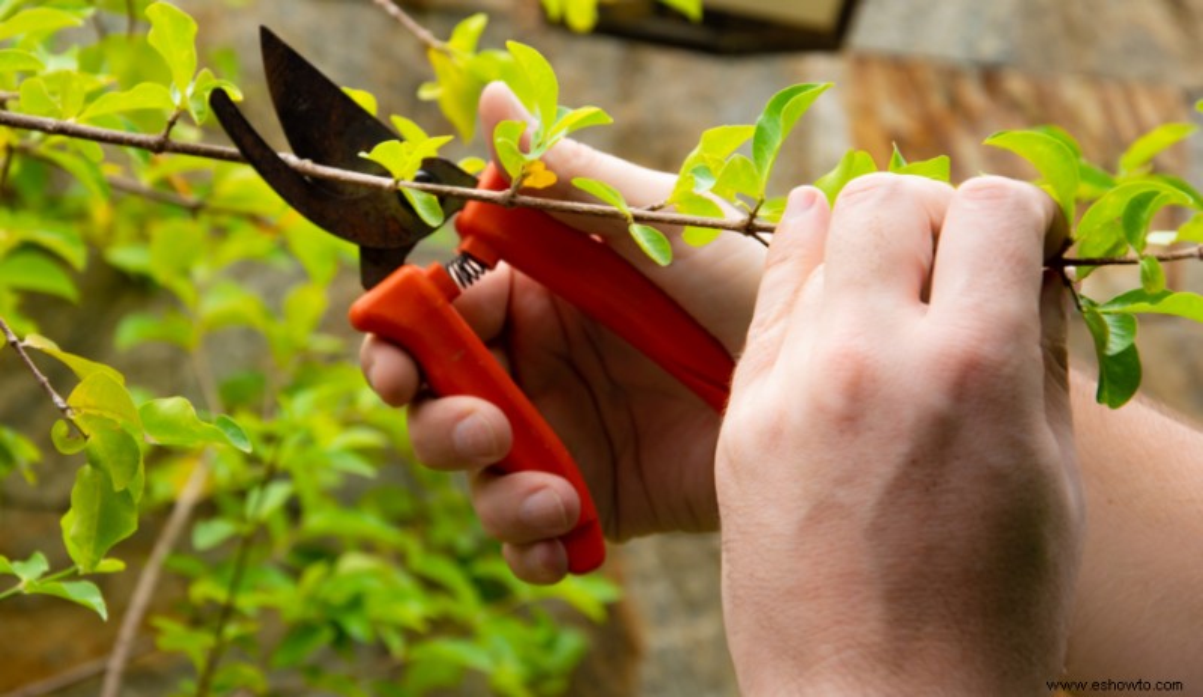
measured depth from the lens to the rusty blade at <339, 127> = 23.1 in
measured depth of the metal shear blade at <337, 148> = 23.0 in
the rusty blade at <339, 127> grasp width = 0.9 in
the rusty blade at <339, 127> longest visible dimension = 3.1 in
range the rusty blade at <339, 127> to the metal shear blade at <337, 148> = 0.3 in
